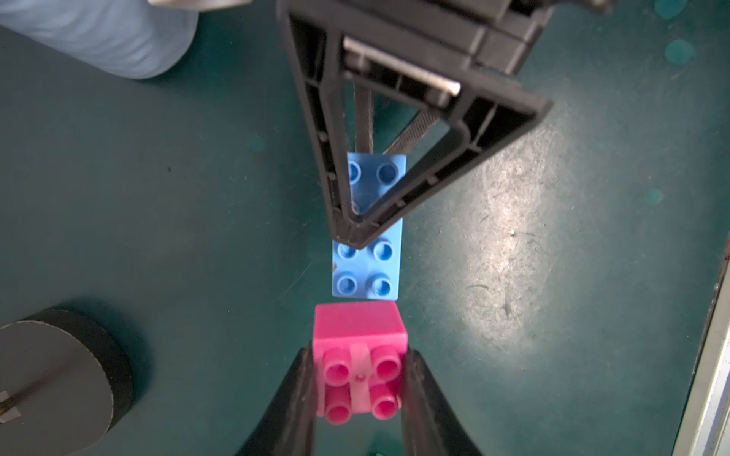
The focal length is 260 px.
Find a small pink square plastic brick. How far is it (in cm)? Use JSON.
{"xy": [361, 336], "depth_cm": 7.9}
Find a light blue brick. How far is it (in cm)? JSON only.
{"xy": [366, 271], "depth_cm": 11.8}
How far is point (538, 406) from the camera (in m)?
0.210
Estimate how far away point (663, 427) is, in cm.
20.8
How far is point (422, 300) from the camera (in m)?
0.199
